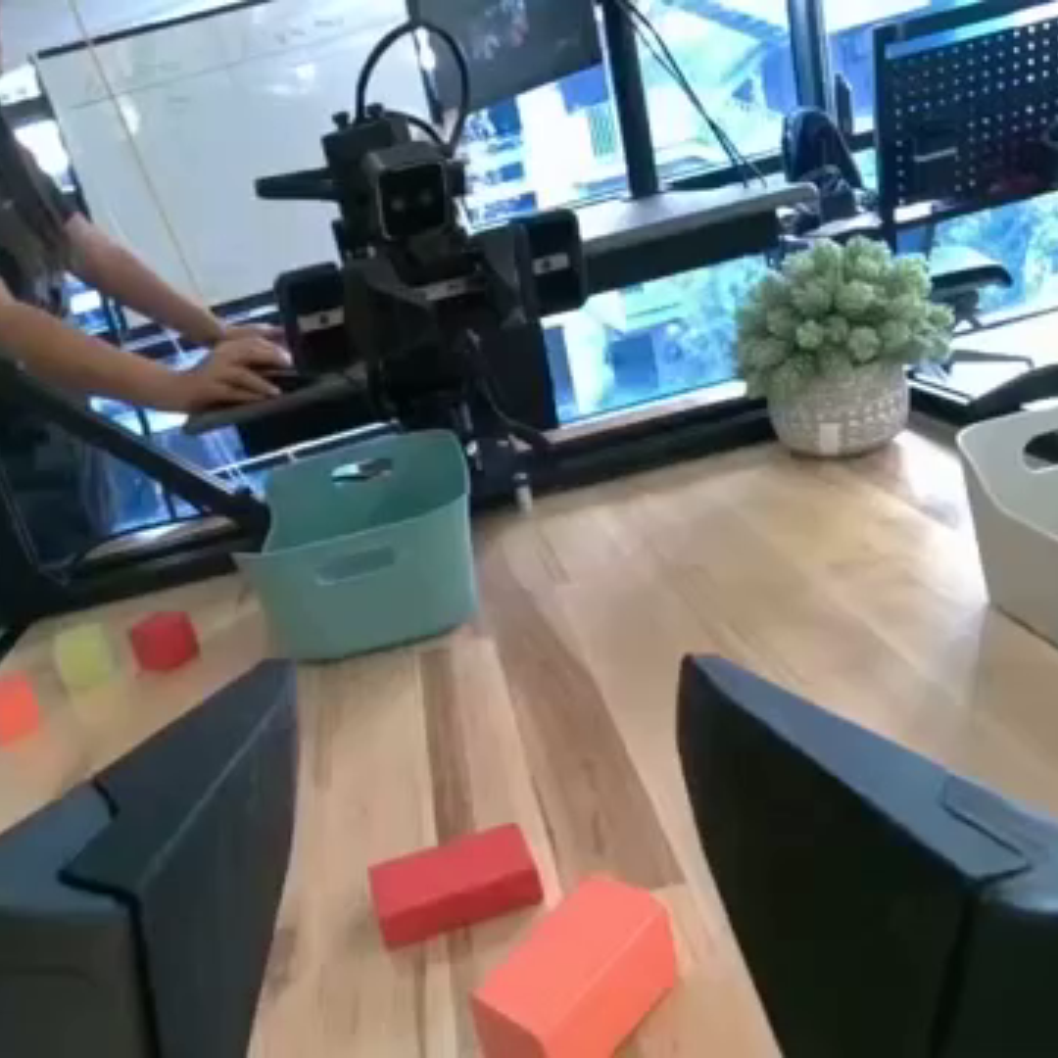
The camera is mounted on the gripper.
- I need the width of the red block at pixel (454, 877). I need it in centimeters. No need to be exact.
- 3 cm
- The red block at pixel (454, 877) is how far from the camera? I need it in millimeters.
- 344 mm
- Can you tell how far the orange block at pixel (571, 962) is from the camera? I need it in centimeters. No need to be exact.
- 28 cm
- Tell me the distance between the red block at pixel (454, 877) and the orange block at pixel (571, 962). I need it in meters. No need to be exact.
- 0.07 m
